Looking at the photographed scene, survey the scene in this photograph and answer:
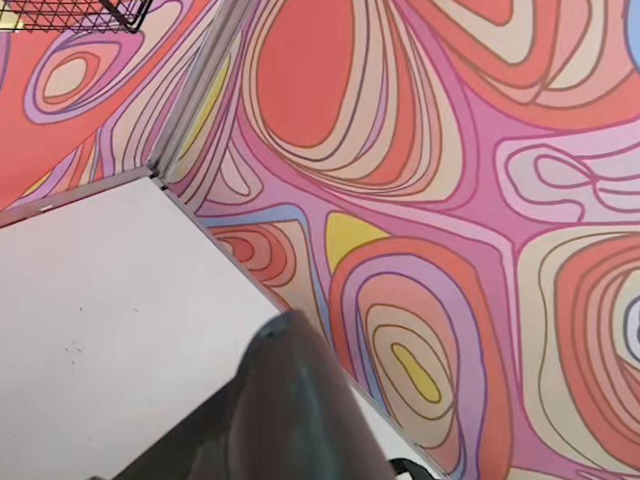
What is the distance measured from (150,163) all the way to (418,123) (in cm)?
46.8

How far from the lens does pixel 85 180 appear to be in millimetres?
816

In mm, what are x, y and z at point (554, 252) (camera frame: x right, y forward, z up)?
(279, 744, -7)

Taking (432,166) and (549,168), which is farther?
(432,166)

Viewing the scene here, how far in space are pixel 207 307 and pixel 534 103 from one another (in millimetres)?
490

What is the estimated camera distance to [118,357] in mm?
651

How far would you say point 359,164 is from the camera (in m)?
0.814

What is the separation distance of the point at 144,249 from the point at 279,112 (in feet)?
0.924

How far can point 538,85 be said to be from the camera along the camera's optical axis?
69.3 cm

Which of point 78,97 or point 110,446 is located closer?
point 110,446

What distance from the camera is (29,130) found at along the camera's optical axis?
2.128ft

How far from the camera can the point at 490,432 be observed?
0.855 meters

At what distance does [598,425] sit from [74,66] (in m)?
0.778

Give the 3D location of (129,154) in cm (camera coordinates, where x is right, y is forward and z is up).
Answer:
(-31.8, 87.6, 13.3)

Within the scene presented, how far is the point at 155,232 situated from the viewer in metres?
0.834

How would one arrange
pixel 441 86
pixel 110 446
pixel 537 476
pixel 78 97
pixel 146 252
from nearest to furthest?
pixel 110 446, pixel 78 97, pixel 441 86, pixel 146 252, pixel 537 476

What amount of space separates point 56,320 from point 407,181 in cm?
48.6

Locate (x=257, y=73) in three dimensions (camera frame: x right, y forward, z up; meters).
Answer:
(-0.100, 0.843, 0.246)

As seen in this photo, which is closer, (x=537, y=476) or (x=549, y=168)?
(x=549, y=168)

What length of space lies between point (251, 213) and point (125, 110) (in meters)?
0.261

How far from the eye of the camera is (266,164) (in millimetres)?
884

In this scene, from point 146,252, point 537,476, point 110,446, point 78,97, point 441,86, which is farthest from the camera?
point 537,476

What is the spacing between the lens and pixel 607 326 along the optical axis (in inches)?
29.48
